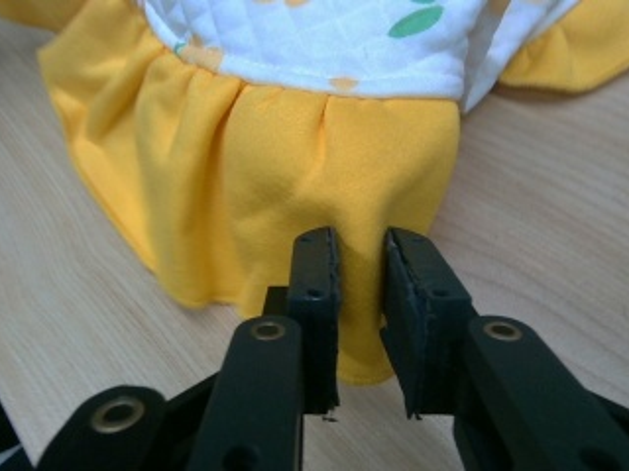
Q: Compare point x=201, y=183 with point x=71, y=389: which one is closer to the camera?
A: Point x=201, y=183
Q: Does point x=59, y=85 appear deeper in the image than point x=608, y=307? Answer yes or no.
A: Yes
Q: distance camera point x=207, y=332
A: 141 mm
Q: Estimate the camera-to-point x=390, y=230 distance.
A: 99 mm
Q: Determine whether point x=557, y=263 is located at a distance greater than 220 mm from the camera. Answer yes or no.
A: No
